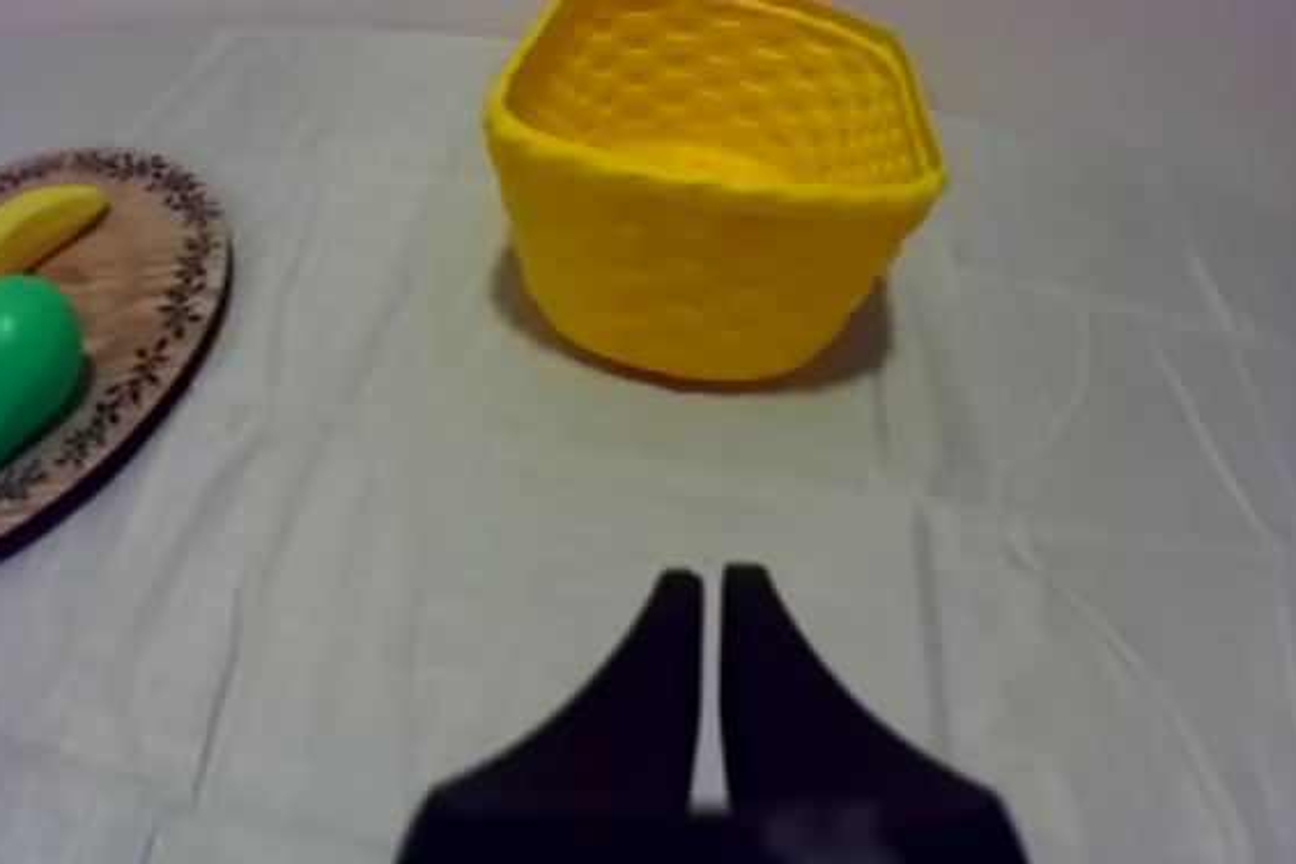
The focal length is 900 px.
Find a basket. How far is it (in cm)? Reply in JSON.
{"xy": [720, 194], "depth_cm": 29.4}
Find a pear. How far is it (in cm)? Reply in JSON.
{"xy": [5, 368], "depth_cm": 25.6}
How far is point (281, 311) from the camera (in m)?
0.36
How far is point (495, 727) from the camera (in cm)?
26.0
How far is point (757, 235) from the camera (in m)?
0.31
